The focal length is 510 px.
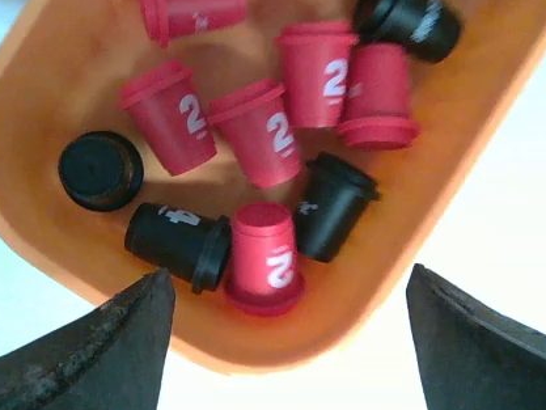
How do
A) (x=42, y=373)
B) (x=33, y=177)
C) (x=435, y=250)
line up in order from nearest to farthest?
(x=42, y=373) → (x=33, y=177) → (x=435, y=250)

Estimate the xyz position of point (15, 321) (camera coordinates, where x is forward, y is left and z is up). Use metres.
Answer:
(0.238, 0.123, -0.055)

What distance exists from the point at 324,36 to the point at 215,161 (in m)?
0.075

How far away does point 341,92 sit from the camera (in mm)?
223

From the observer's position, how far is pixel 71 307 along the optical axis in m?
0.241

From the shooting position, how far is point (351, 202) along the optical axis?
0.723 feet

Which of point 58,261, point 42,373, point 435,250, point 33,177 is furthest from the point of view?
point 435,250

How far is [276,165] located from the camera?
0.219 meters

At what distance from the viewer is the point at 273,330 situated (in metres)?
0.211

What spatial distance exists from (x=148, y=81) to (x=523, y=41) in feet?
0.486

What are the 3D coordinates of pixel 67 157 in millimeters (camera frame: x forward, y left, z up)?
(193, 79, 18)

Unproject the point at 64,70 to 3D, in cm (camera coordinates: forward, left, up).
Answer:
(21.1, 8.7, 5.6)

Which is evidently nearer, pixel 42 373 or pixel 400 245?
pixel 42 373

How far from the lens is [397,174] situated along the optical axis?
22.8 centimetres

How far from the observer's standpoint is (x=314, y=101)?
0.719 ft

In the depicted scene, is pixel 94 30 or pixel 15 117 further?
pixel 94 30

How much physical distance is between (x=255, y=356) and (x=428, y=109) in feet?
0.443

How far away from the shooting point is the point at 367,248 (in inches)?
8.41

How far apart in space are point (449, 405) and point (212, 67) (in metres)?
0.177

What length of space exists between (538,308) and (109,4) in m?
0.254

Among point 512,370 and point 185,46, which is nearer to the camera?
point 512,370

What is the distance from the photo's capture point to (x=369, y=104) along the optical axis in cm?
22.2

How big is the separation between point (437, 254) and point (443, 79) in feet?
0.282
